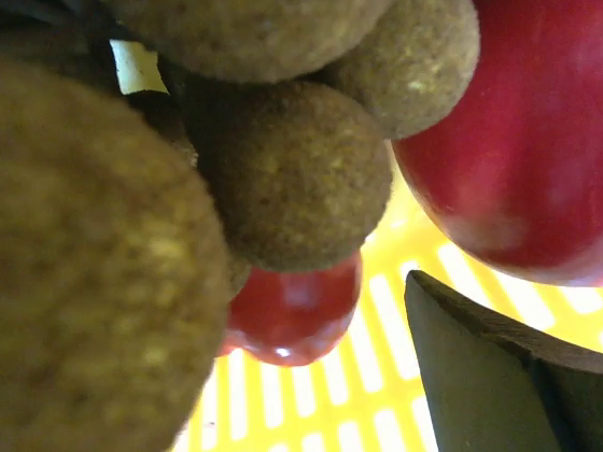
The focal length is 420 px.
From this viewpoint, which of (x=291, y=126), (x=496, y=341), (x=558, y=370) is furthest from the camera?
(x=496, y=341)

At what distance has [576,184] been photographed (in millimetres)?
71

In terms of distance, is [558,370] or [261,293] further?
[261,293]

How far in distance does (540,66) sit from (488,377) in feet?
0.20

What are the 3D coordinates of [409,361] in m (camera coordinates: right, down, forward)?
(0.038, 0.047, 0.145)

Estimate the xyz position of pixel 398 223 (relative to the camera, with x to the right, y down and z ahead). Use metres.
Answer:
(0.039, -0.001, 0.168)

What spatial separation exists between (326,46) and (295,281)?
0.07 m

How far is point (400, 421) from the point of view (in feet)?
0.45

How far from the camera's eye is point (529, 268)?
8.9 cm

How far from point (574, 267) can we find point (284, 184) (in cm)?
7.0

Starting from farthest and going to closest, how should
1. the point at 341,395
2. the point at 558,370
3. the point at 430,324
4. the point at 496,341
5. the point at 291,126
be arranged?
the point at 341,395 > the point at 430,324 > the point at 496,341 > the point at 558,370 > the point at 291,126

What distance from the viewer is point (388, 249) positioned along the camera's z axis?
17.0 centimetres

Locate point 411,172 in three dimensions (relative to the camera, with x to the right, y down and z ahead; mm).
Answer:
(25, -12, 96)

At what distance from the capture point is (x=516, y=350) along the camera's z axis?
7.9 centimetres

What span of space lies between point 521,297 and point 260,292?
92mm

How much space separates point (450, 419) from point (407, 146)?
0.227ft

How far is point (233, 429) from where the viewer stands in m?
0.16

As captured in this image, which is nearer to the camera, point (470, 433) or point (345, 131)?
point (345, 131)

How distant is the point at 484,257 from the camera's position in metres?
0.10

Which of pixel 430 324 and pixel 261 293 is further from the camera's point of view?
pixel 430 324

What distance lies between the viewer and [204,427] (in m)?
0.17

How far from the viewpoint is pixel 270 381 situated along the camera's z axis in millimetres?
168

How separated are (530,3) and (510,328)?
64 millimetres
